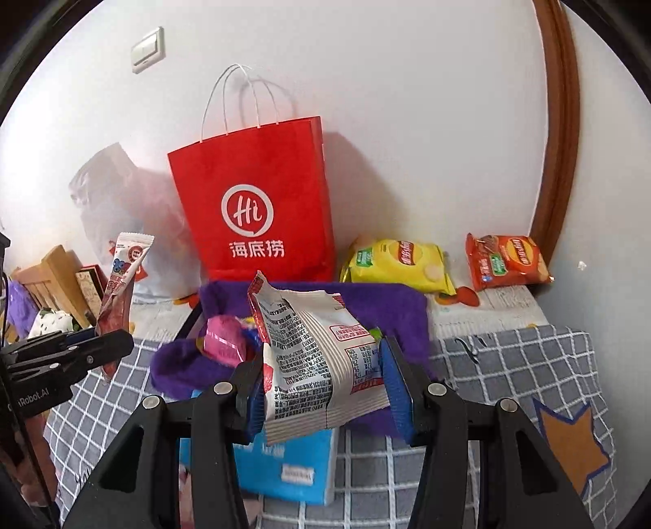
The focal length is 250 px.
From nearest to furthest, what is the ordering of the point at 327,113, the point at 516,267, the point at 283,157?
the point at 283,157 → the point at 327,113 → the point at 516,267

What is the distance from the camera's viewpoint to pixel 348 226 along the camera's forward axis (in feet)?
1.535

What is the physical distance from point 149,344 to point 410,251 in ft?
1.562

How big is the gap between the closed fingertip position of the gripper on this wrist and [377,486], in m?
0.179

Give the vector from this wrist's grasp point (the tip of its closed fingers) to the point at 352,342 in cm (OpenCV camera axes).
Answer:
(0.8, -0.8, -2.3)

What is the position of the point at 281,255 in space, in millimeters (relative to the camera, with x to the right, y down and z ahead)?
(-75, -33, 380)

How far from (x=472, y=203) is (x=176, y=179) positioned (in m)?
0.523

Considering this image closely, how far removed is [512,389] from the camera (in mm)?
230

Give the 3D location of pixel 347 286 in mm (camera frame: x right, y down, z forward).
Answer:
(25, 14, 377)

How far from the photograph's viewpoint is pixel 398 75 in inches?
11.59

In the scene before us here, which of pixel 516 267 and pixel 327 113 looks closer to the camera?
pixel 327 113

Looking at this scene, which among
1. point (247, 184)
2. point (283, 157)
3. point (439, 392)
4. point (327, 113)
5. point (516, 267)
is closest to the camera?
point (439, 392)

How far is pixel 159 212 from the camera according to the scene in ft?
1.174

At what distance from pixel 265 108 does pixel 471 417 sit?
0.455 m

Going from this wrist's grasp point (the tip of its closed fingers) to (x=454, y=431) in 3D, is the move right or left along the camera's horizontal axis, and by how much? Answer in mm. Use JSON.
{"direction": "right", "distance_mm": 35}

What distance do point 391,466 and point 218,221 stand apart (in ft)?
1.303

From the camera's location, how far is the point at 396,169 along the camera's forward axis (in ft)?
1.306

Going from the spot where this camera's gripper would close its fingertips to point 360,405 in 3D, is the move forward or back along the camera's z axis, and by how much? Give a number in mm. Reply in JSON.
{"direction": "back", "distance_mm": 30}

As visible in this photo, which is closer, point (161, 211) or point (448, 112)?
point (448, 112)

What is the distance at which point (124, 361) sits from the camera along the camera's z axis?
11.79 inches

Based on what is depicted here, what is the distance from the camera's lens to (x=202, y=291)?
0.383 metres

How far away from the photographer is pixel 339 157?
39.3 cm

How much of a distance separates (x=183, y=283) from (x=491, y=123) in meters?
0.646

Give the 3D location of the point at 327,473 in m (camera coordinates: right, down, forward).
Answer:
(-0.003, 0.156, 0.154)

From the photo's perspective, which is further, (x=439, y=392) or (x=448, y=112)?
(x=448, y=112)

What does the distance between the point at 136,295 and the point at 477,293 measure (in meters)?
0.670

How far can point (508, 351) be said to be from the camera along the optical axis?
0.273 meters
